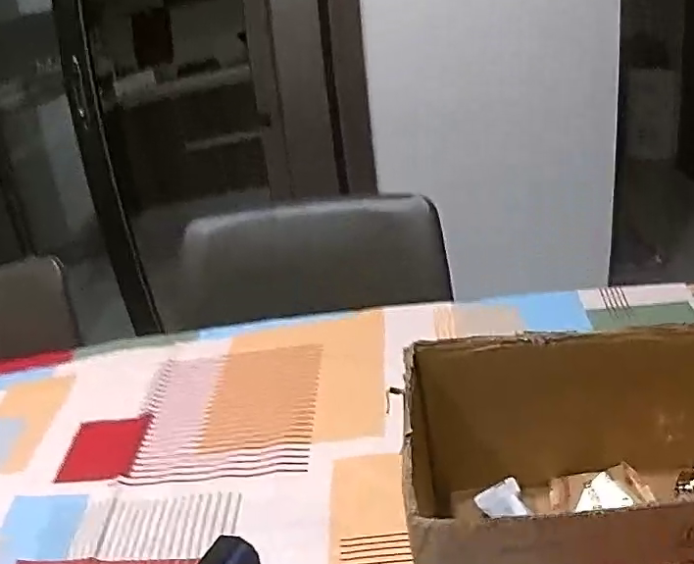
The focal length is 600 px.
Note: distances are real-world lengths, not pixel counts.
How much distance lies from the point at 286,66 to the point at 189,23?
2390mm

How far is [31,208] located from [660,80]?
3.223m

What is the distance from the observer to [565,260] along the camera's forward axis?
152.4 centimetres

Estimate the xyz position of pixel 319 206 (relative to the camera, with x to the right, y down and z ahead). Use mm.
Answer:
(-39, -101, 806)

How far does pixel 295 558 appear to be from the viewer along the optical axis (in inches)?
16.93

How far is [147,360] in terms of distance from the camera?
734 mm

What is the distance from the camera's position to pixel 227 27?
136.31 inches

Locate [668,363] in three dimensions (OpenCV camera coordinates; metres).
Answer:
(0.216, 0.052, 0.365)

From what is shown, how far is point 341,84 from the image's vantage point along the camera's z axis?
4.458 ft

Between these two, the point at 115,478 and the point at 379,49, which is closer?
the point at 115,478

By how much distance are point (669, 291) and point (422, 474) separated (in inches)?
19.14

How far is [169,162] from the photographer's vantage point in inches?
137.01

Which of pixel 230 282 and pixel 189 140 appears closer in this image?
pixel 230 282

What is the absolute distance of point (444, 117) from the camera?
1376mm

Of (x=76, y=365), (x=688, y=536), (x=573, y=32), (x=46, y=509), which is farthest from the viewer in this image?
(x=573, y=32)

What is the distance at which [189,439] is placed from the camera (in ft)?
1.902

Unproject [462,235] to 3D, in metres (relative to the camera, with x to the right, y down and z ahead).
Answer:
(0.288, -0.119, 1.513)

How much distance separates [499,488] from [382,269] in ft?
1.376

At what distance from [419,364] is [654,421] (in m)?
0.182

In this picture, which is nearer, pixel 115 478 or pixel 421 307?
pixel 115 478

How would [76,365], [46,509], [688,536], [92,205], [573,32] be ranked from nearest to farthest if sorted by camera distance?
[688,536] → [46,509] → [76,365] → [573,32] → [92,205]

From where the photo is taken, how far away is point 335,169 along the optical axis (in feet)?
5.043

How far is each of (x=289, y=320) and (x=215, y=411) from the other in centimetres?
17.4
